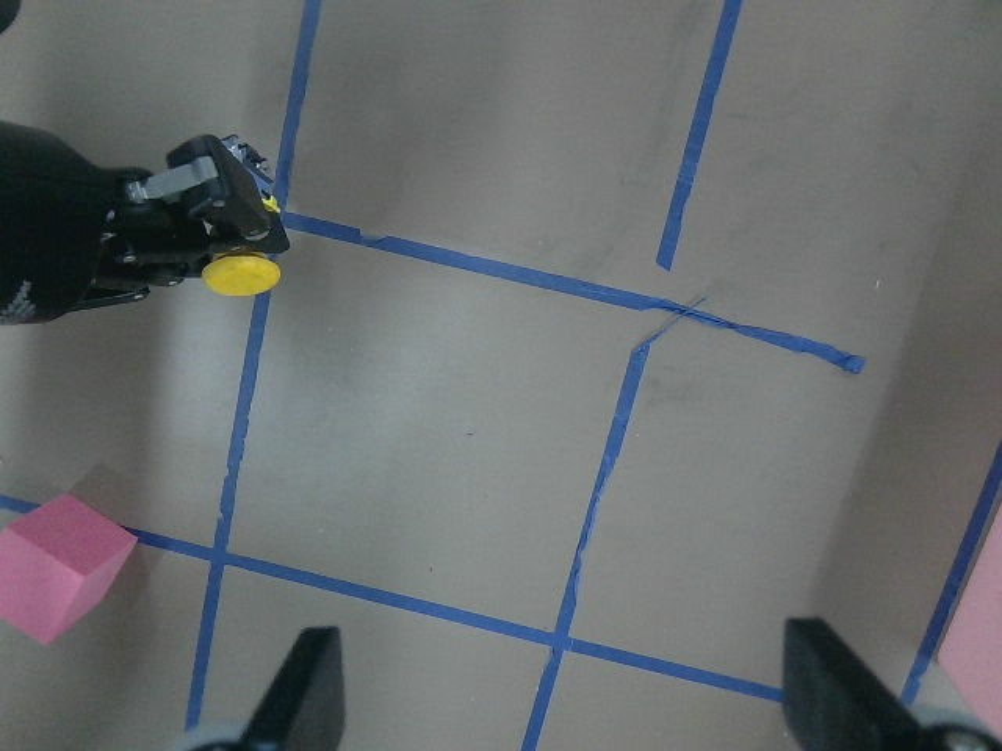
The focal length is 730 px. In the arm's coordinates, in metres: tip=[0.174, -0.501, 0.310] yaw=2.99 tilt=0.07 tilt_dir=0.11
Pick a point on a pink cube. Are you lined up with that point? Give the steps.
Pink cube: pixel (64, 554)
Spot straight below the gripper: (557, 408)
Gap right in the image ≈ -0.313 m
Gap up in the image ≈ -0.085 m
Image right, in the arm's axes = (cos(yaw), sin(yaw)) = (cos(2.99), sin(2.99)) = (-0.989, 0.151)
Image up, in the arm's axes = (-sin(yaw), cos(yaw)) = (-0.151, -0.989)
Move = gap right · image right + gap up · image up = -0.313 · (-0.989, 0.151) + (-0.085) · (-0.151, -0.989) = (0.322, 0.037) m
Target = tip + move = (0.174, -0.501) + (0.322, 0.037) = (0.496, -0.464) m
Length of the move = √(0.322² + 0.037²) = 0.324 m
Lined up (within 0.02 m)? 0.324 ≥ 0.02, so no
